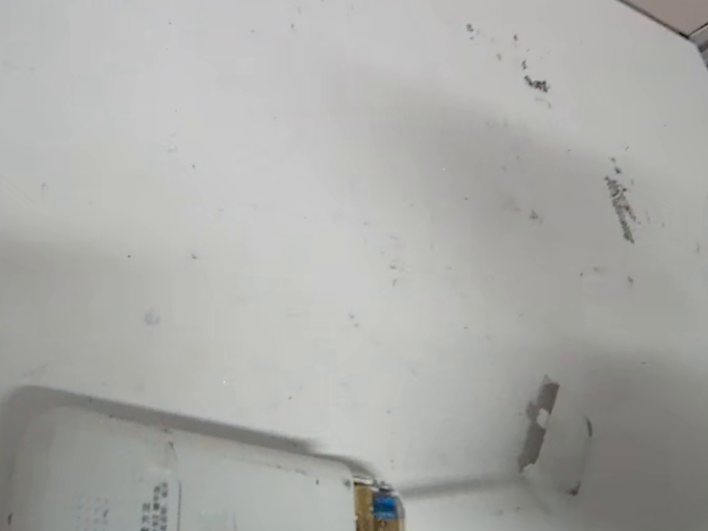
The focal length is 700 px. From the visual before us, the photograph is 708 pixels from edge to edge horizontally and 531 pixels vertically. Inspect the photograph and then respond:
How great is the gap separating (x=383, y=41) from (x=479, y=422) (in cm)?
19.1

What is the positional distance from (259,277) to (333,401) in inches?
1.97

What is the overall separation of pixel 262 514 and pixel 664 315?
1.109 ft

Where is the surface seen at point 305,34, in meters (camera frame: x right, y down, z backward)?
(-0.025, -0.106, -0.338)

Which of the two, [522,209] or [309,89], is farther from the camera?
[522,209]

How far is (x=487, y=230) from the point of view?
377mm

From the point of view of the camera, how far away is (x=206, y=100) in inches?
10.90

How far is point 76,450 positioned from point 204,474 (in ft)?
0.125

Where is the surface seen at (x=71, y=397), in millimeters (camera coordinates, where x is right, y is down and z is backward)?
(-83, 36, -195)

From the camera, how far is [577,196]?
459 millimetres

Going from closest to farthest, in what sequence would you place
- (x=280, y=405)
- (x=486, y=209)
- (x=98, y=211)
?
(x=98, y=211) → (x=280, y=405) → (x=486, y=209)

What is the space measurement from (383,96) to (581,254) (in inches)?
5.98

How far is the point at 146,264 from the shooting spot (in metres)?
0.229

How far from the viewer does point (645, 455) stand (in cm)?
39.1

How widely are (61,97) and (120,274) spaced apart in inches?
2.52

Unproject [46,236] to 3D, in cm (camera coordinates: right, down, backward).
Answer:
(-9.7, -0.8, -20.7)

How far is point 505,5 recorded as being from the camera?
505 millimetres

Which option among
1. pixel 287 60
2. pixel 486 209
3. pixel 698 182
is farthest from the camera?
pixel 698 182

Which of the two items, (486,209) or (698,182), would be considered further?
(698,182)

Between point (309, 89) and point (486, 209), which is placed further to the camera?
point (486, 209)

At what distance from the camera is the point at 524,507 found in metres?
0.312

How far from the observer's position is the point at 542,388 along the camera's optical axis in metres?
0.354

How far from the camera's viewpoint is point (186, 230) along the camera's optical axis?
0.245 m
